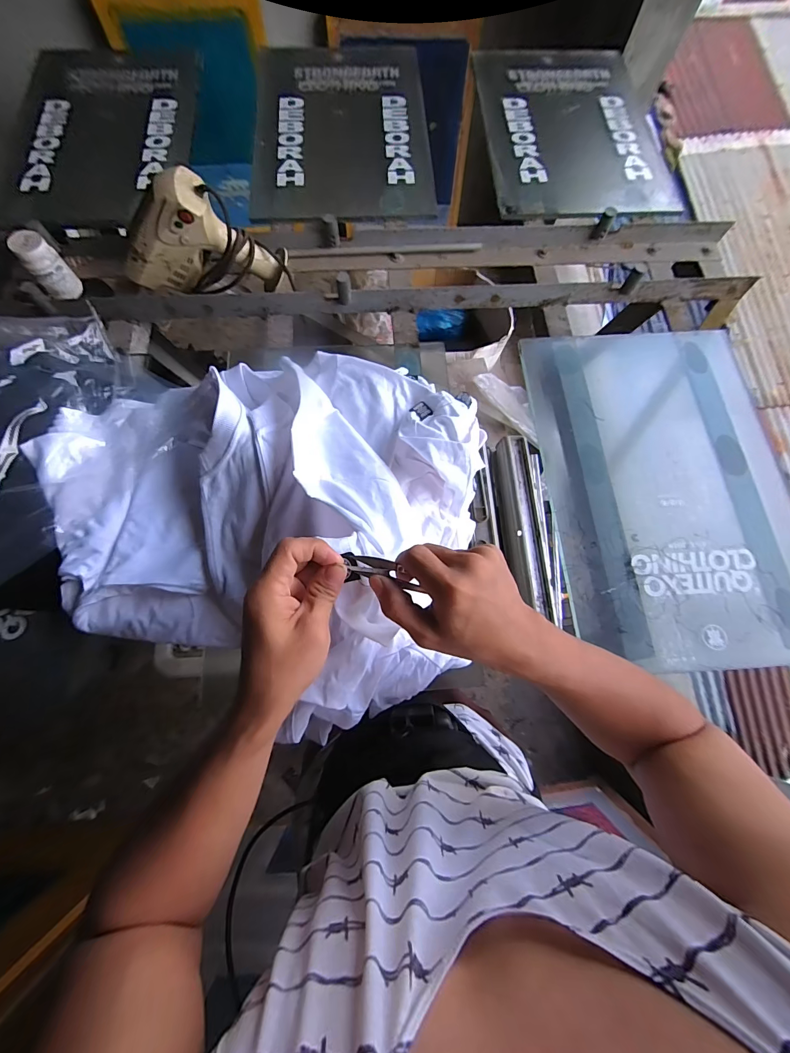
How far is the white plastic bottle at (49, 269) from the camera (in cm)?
70.5
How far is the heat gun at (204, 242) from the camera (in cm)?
66.1
